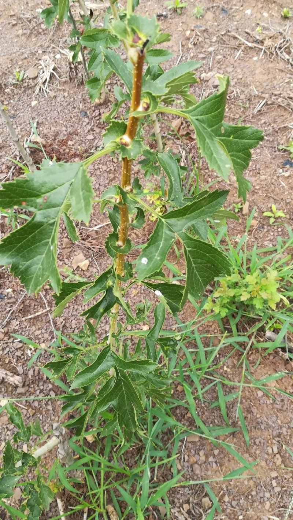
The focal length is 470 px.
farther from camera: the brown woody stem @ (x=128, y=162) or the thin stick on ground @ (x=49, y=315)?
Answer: the thin stick on ground
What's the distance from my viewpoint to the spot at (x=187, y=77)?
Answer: 0.489 m
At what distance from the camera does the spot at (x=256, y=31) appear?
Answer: 1.353 m
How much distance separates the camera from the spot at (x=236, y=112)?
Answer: 1.221 m
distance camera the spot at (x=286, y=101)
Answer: 1.211 m
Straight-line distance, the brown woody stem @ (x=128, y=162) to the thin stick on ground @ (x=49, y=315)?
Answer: 0.564 m
